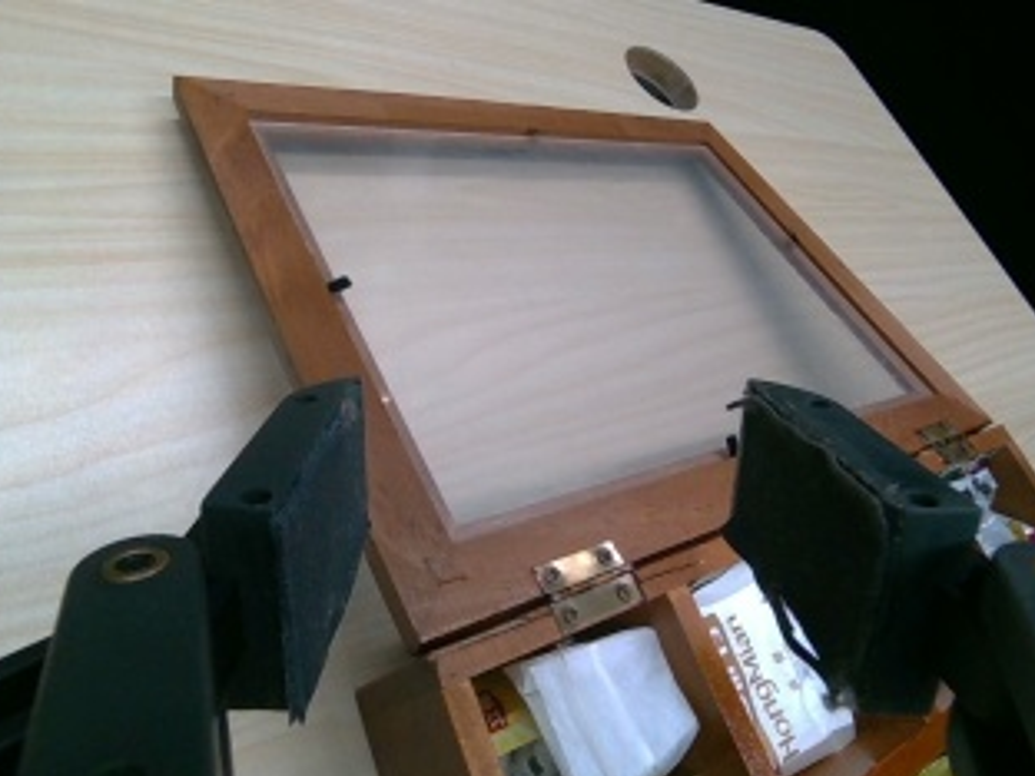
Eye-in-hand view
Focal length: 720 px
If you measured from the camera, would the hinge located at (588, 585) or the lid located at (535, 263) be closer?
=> the hinge
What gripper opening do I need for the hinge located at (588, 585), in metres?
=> about 0.014 m
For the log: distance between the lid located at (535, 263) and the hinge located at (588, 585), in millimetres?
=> about 152 mm
